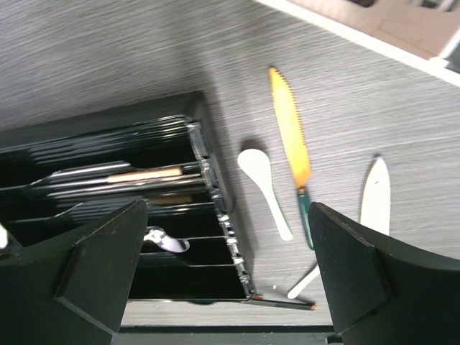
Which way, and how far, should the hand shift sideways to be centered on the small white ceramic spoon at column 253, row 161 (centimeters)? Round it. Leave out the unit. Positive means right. 2
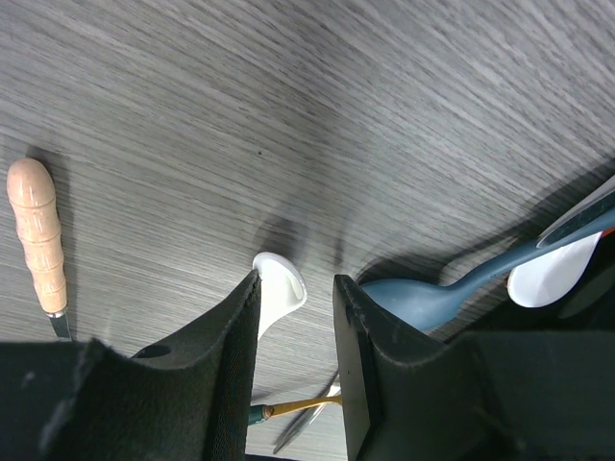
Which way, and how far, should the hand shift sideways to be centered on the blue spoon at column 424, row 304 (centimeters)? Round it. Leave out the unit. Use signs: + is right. 5
